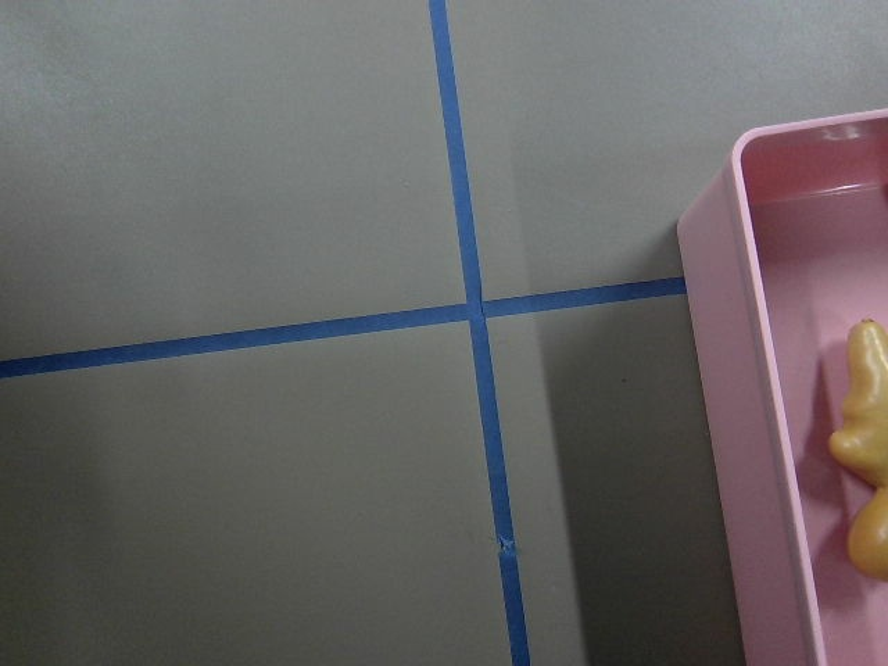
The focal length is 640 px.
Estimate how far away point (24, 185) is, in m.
0.392
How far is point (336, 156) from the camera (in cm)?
38.7
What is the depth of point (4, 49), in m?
0.399
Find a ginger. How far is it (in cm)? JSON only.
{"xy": [867, 444], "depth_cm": 34.1}
